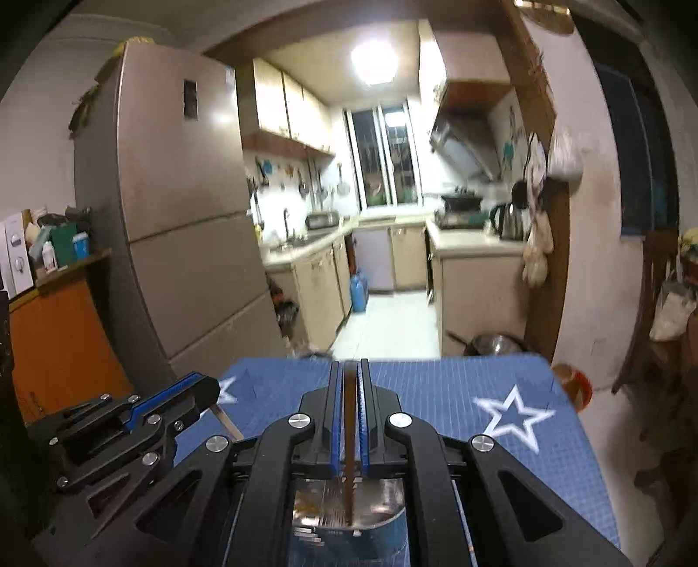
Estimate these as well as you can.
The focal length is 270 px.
What's the depth of the spot at (526, 346) in this frame?
Looks like 121cm.
If I drew a straight line from the spot at (431, 442) to the spot at (526, 346), how long would it be?
The distance is about 150cm.
is the spot at (202, 439) more distant from the lens than the spot at (207, 360)
Return a boolean.
false
Between the spot at (266, 199) and the spot at (207, 360), how far is it?
approx 178cm
The spot at (266, 199) — depth?
Approximately 217cm.
